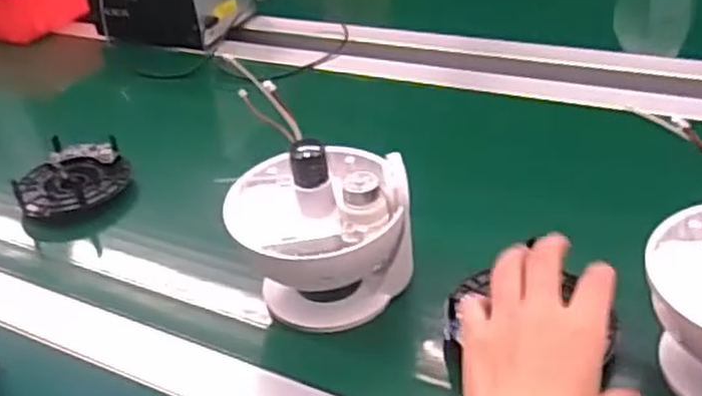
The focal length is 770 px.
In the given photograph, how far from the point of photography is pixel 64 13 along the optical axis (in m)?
1.061

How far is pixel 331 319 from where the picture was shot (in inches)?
20.68

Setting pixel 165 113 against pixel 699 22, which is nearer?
pixel 165 113

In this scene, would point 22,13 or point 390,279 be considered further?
point 22,13

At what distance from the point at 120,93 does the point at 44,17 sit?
16.0 centimetres

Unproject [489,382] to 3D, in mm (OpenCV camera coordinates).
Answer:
(66, 88, 369)

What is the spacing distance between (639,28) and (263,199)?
0.728m

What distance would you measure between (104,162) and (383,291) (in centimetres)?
31.6

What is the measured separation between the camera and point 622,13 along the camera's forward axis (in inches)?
41.74

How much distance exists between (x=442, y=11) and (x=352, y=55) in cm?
89.2

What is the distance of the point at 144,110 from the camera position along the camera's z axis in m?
1.025

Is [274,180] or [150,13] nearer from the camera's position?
[274,180]

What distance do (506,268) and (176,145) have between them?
710 millimetres

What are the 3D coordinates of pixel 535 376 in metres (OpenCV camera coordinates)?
(0.086, 0.084, 0.364)

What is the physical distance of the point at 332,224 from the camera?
0.496 metres

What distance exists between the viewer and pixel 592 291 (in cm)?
40.1

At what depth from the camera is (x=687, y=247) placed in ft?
1.442

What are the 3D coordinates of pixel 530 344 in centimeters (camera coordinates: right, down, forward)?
(8.6, 7.0, 37.2)

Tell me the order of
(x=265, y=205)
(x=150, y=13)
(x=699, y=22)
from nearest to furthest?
(x=265, y=205) < (x=150, y=13) < (x=699, y=22)

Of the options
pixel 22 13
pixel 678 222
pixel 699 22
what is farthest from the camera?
pixel 699 22

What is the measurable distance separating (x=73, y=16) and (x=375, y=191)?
76.2cm

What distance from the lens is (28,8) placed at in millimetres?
1040

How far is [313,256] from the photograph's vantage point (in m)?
0.472
